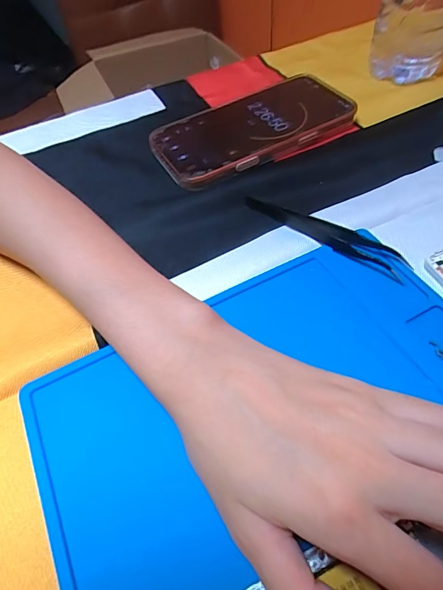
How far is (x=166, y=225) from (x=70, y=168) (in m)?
0.129

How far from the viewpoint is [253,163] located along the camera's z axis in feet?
0.987

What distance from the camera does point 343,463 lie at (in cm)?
13.6

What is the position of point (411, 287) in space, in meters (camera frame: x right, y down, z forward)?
(0.110, -0.004, 0.228)

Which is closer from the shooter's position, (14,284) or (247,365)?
(247,365)

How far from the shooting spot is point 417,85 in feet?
1.183

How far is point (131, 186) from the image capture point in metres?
0.309

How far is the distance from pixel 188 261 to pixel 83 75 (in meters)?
0.827

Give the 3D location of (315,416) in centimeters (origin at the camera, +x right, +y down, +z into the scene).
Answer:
(3.6, 4.7, 15.1)

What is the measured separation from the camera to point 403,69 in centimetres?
37.0

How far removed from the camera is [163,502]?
17.8 centimetres

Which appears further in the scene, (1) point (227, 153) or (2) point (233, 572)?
(1) point (227, 153)

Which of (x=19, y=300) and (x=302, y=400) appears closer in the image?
(x=302, y=400)

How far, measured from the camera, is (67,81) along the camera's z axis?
0.887m

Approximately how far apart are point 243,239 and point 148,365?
12.2cm

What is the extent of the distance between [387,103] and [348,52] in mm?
99

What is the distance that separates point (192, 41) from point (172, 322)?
96.1 centimetres

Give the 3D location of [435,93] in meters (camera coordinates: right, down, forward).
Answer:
(0.193, -0.182, 0.355)

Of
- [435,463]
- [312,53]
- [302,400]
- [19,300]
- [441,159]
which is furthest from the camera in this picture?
[312,53]

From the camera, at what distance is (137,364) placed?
17.6 cm

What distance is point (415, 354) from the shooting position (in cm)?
20.6

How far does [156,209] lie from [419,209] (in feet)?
0.604

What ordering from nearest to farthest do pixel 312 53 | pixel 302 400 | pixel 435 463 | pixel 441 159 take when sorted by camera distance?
pixel 435 463
pixel 302 400
pixel 441 159
pixel 312 53
